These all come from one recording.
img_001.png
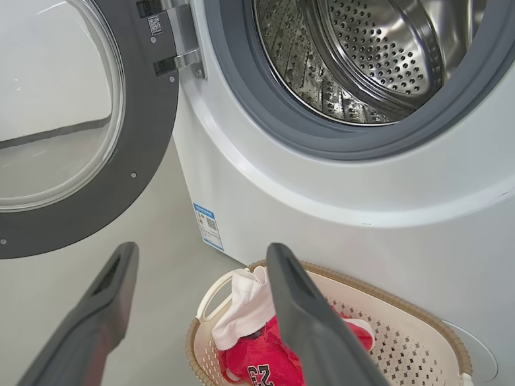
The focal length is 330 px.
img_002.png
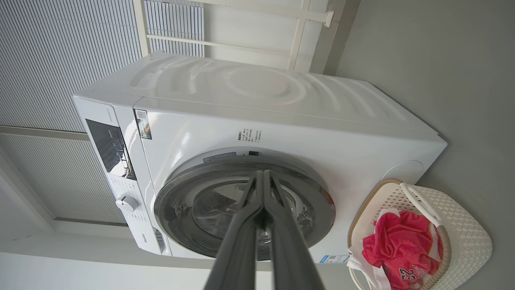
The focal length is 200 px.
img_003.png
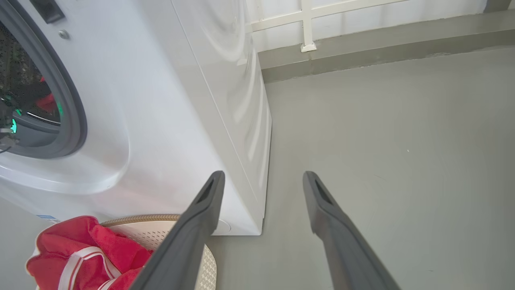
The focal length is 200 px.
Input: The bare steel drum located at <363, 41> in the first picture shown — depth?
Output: About 679 millimetres.
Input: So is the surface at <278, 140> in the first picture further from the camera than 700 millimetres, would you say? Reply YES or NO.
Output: NO.
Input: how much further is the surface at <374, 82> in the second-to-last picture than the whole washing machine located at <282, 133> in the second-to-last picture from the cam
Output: 324 millimetres farther.
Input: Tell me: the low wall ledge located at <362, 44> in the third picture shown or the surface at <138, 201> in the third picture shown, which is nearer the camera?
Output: The surface at <138, 201> in the third picture shown is nearer.
